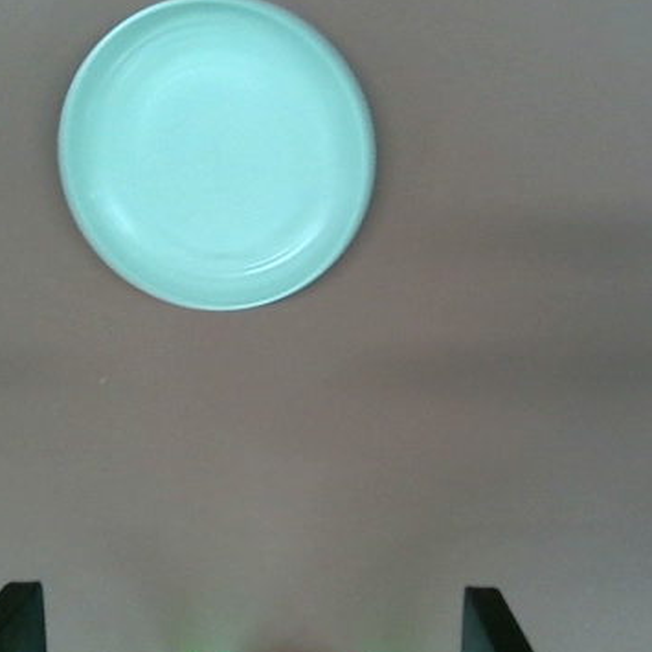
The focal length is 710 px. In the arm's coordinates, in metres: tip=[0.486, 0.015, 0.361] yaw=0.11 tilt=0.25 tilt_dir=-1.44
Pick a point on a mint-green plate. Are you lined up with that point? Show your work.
Mint-green plate: pixel (219, 157)
Where the gripper would land: (282, 246)
Offset right in the picture: about -0.041 m
Offset up in the picture: about 0.061 m
Picture right, in the arm's axes = (cos(yaw), sin(yaw)) = (cos(0.11), sin(0.11)) = (0.994, 0.110)
Picture up, in the arm's axes = (-sin(yaw), cos(yaw)) = (-0.110, 0.994)
Move = offset right * picture right + offset up * picture up = -0.041 * (0.994, 0.110) + 0.061 * (-0.110, 0.994) = (-0.047, 0.056) m
New position = tip + move = (0.486, 0.015) + (-0.047, 0.056) = (0.439, 0.071) m
Length of the move = sqrt((-0.047)^2 + 0.056^2) = 0.073 m
Lined up (within 0.02 m)? 0.073 >= 0.02, so no
